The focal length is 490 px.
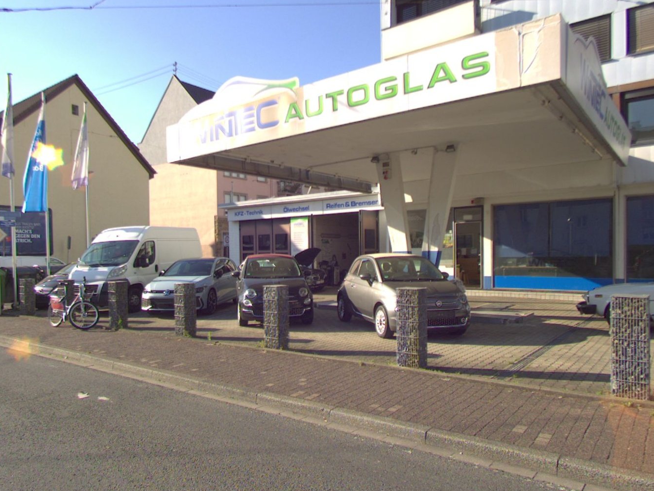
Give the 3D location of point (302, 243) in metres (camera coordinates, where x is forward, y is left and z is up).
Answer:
(22.33, 1.15, 0.11)

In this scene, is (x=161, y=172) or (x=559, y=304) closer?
(x=559, y=304)

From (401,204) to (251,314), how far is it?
488cm

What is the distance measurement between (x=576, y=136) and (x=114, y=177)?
2931 centimetres

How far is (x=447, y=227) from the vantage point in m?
12.1

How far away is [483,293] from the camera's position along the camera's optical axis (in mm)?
16542

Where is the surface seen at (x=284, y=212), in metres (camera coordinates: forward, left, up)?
(22.76, 2.00, 1.47)

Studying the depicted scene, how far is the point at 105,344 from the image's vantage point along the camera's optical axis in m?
8.59

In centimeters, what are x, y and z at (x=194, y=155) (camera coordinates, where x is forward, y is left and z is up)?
(1037, 287, 188)

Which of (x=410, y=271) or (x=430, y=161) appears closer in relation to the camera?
(x=410, y=271)

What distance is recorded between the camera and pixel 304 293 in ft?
33.4

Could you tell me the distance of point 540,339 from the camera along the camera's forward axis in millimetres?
8611

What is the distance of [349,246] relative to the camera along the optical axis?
83.9ft

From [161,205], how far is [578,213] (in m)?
37.1

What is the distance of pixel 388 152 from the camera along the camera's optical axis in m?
12.7

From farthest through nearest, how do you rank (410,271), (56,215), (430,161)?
(56,215), (430,161), (410,271)

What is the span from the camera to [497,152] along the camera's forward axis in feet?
42.9

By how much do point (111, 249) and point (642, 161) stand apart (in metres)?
15.3

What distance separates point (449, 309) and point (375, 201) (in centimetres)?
1191

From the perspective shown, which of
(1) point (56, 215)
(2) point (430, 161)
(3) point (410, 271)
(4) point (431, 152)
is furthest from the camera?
(1) point (56, 215)

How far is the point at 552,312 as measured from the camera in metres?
12.6

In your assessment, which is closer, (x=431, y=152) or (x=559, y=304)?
(x=431, y=152)

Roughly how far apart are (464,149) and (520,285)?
6160 millimetres
